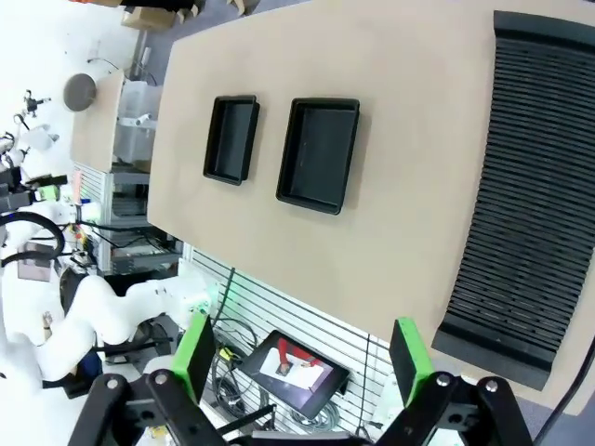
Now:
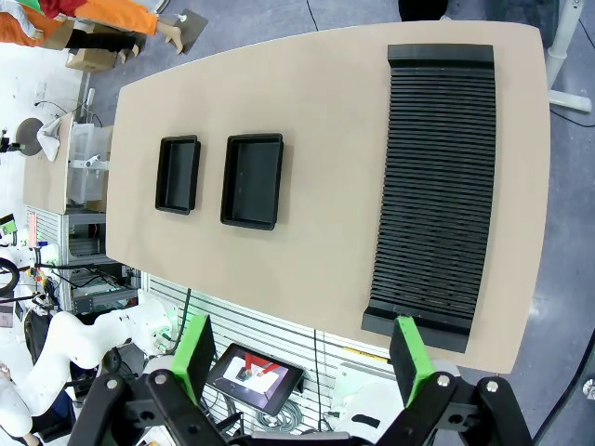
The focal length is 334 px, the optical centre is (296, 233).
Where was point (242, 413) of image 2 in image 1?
[275, 406]
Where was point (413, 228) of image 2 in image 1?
[508, 234]
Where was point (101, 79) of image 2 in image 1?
[158, 38]
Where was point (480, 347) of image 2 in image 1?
[556, 382]
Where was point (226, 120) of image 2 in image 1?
[291, 80]
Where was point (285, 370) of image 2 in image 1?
[330, 369]
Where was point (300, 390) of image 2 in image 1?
[343, 392]
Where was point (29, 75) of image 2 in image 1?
[82, 33]
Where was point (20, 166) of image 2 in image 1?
[69, 122]
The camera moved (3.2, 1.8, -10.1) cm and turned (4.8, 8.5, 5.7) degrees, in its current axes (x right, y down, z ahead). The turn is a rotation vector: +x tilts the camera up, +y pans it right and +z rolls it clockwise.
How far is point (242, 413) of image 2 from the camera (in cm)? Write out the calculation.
Same point in image 1: (275, 406)
Lens distortion: too large to triangulate
Depth by eye ~ 88.3 cm
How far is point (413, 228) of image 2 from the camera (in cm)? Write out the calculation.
Same point in image 1: (508, 234)
Lens distortion: too large to triangulate
Depth by eye ~ 51.1 cm
